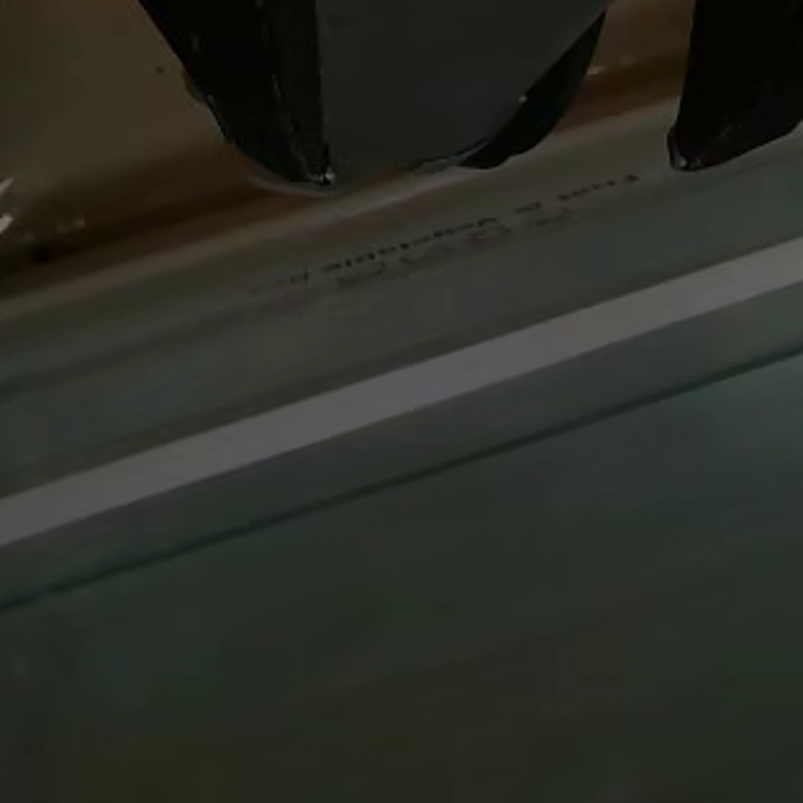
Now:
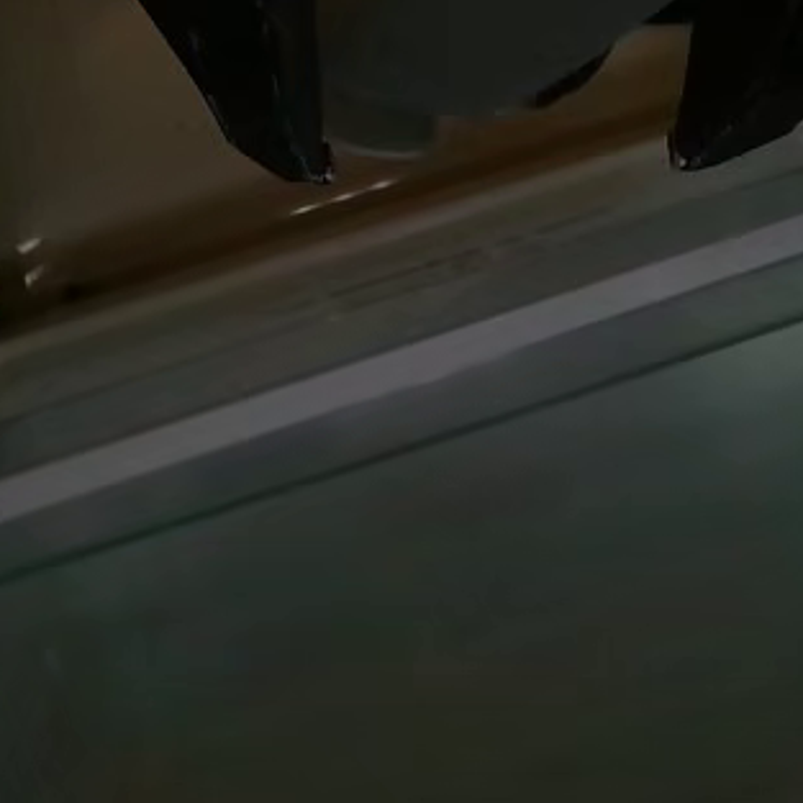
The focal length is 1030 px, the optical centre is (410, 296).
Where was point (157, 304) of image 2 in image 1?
[132, 270]
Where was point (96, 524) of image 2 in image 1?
[60, 558]
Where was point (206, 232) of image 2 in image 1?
[185, 187]
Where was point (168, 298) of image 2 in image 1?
[143, 264]
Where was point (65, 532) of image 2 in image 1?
[24, 567]
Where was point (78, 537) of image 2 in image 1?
[39, 572]
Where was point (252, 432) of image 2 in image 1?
[241, 457]
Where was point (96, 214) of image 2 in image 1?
[64, 166]
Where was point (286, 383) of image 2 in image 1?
[280, 401]
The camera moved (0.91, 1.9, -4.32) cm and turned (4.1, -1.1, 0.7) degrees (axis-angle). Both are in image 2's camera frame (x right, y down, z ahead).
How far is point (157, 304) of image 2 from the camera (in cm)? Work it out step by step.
Match in image 1: (132, 270)
Lens distortion: small
Corrected for the turn = (132, 270) rotated by (-4.1, 1.1, -0.7) degrees = (153, 347)
Shift in y = 347 - 304 = 43 px
Pixels from centre = 347 - 296 = 51 px
Depth = (focal length · move down - pixels from centre · move ahead) / shift = (1030 · 1.9 - 51 · (-4.32)) / 43 = (1957 - (-220.32)) / 43 = 2177.32 / 43 = 50.6 cm
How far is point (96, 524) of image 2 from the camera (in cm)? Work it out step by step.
Match in image 1: (60, 558)
Lens distortion: small
Corrected for the turn = (60, 558) rotated by (-4.1, 1.1, -0.7) degrees = (78, 640)
Shift in y = 640 - 524 = 116 px
Pixels from centre = 640 - 296 = 344 px
Depth = (focal length · move down - pixels from centre · move ahead) / shift = (1030 · 1.9 - 344 · (-4.32)) / 116 = (1957 - (-1486.08)) / 116 = 3443.08 / 116 = 29.7 cm
